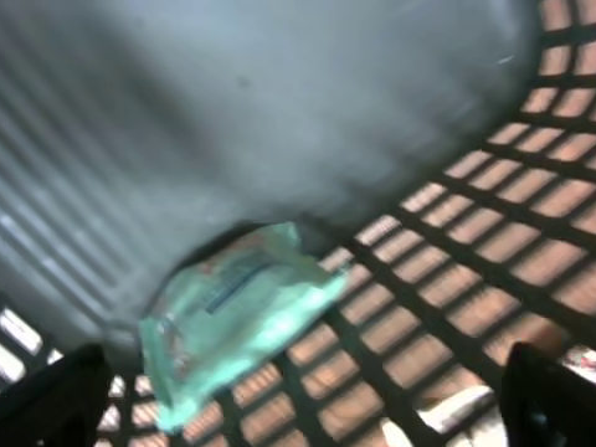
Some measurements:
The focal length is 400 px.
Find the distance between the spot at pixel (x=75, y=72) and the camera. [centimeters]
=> 20.5
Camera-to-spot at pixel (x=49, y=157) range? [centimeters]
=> 21.3
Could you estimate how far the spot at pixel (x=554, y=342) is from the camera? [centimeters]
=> 15.6
